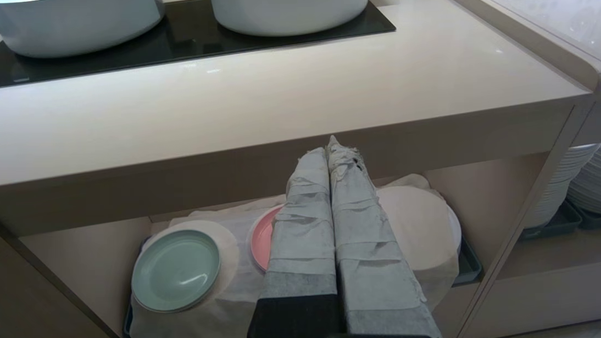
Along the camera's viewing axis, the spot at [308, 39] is 64.0 cm out.
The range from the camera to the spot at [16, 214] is 43.5 cm.
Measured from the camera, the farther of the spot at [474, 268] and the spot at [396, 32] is the spot at [474, 268].
